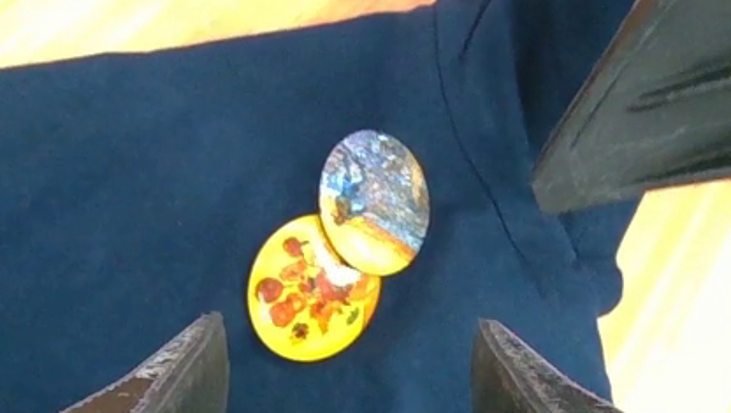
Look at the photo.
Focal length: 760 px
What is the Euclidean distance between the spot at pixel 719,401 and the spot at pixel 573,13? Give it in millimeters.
159mm
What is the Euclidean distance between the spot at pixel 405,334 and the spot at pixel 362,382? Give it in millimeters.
20mm
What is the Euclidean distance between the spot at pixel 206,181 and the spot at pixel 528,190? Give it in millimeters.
108mm
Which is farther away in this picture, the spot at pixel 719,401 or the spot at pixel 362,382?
the spot at pixel 719,401
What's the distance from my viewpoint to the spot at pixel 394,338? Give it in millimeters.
235mm
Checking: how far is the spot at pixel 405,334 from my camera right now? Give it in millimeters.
235mm
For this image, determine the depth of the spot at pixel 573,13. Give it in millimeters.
253mm
